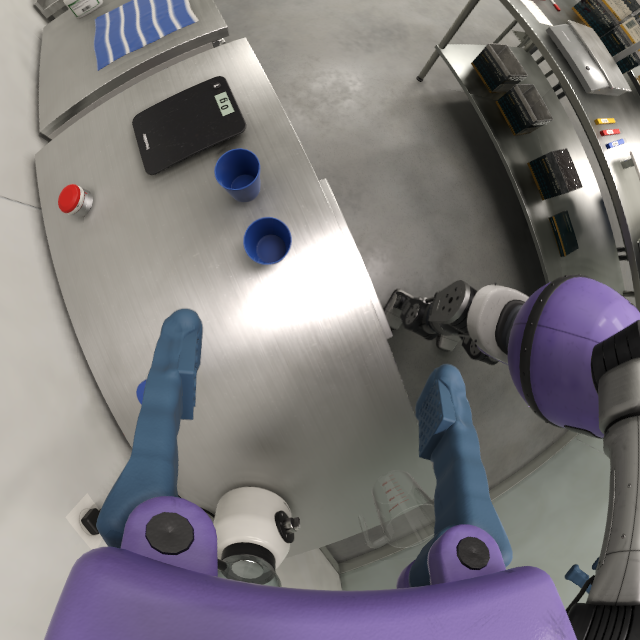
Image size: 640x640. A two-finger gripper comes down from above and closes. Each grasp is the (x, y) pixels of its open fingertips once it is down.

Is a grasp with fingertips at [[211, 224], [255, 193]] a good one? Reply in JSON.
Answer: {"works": false, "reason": "finger_hits_object"}

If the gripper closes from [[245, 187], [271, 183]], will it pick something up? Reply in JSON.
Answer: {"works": false, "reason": "finger_hits_object"}

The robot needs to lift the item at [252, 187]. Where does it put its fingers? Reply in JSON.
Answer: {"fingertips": [[222, 204], [268, 176]]}

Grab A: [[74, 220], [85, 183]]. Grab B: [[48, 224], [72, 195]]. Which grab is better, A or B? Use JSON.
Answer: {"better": "A", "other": "finger_hits_object"}

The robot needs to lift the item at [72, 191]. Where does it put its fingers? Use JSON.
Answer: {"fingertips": [[68, 219], [83, 183]]}

